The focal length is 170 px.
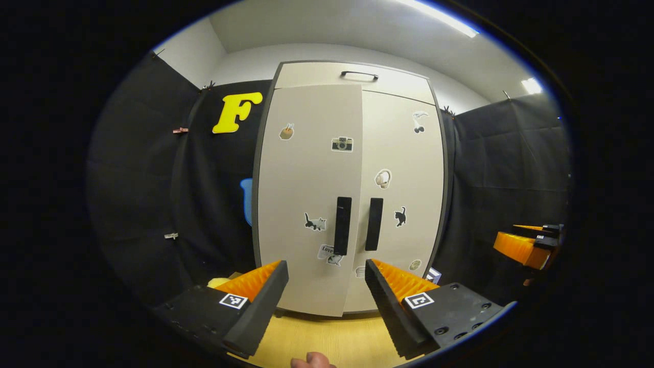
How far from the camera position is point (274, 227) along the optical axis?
37.1 centimetres

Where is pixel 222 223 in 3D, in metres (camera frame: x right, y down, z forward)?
(-0.605, 0.246, 0.780)

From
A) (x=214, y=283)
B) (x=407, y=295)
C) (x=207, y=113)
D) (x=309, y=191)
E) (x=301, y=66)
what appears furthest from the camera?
(x=207, y=113)

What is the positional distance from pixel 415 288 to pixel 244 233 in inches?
36.87

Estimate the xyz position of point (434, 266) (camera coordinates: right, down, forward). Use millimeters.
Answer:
(711, 603, 790)

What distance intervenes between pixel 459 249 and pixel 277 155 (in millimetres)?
1264

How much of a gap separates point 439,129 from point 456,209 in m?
0.760

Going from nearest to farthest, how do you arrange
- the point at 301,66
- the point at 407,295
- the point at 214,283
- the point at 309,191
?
1. the point at 407,295
2. the point at 309,191
3. the point at 301,66
4. the point at 214,283

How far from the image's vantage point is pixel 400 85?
0.405 m

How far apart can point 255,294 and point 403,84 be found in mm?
646

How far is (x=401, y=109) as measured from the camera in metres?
0.393

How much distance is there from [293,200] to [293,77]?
1.424 ft

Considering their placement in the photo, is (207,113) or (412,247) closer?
(412,247)

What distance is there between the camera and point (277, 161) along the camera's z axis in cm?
36.5

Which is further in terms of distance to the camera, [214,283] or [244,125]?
[244,125]

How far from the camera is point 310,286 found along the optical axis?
360mm

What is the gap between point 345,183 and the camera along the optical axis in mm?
333

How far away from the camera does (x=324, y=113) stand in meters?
0.338

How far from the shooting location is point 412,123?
389 mm

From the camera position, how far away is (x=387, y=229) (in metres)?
0.389

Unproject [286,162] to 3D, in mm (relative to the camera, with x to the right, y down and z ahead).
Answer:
(-92, -60, 360)

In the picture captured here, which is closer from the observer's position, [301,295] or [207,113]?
[301,295]

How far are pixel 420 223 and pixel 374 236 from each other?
146mm
